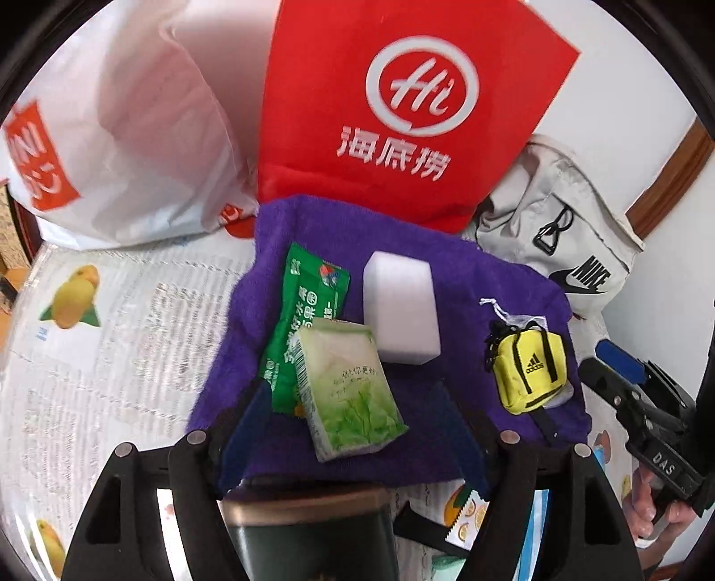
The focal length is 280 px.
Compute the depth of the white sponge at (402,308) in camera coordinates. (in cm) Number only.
19.2
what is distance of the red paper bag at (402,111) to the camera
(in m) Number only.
0.165
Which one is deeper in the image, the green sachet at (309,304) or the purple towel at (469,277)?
purple towel
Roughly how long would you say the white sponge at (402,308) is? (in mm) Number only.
84
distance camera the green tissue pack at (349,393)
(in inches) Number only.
5.6
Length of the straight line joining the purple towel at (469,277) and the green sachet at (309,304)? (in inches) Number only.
6.3
